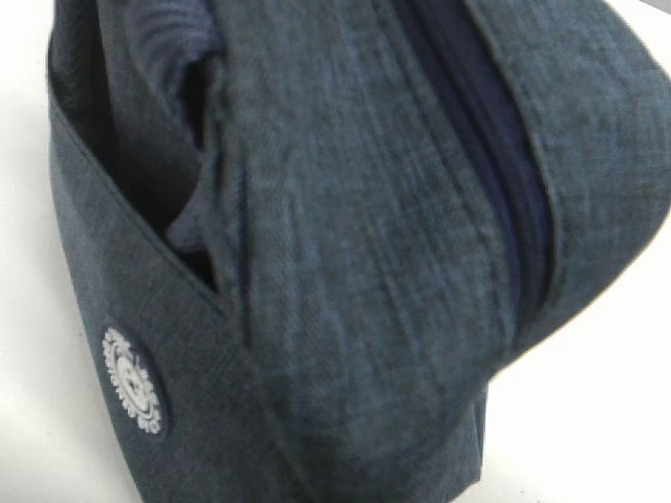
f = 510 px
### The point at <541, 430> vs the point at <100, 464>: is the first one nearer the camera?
No

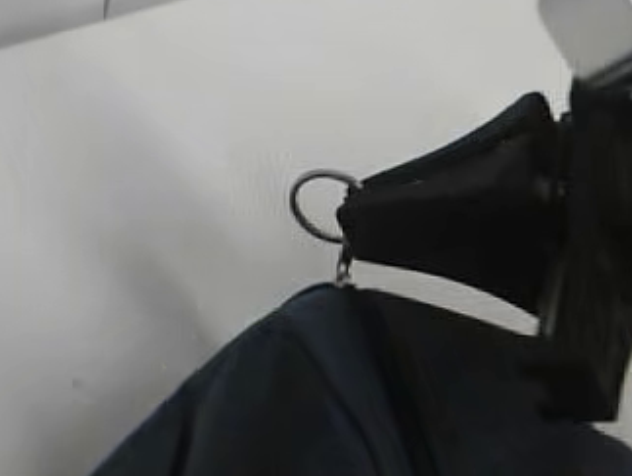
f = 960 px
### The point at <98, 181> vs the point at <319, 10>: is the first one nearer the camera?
Yes

